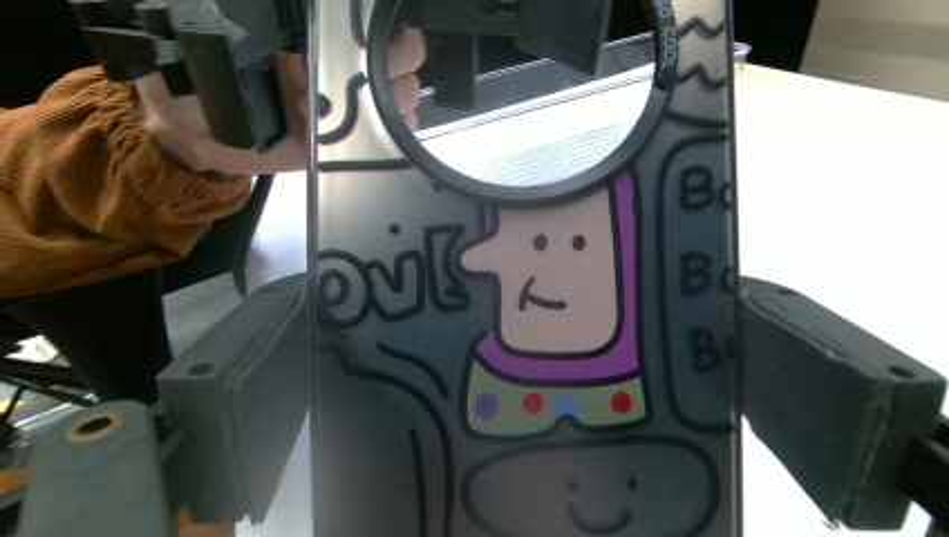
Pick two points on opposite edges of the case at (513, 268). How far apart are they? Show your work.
Physical size: about 6.7 cm
Endpoints: (309, 268), (735, 268)
Size in pixels = 735 - 309 = 426 px
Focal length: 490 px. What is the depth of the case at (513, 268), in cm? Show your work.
Distance = focal length * physical size / size in pixels = 490 * 6.7 / 426 = 7.7 cm
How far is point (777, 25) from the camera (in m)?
1.162
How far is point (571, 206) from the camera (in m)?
0.076
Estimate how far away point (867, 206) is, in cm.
29.4
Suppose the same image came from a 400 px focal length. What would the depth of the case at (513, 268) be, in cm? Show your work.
Distance = focal length * physical size / size in pixels = 400 * 6.7 / 426 = 6.3 cm
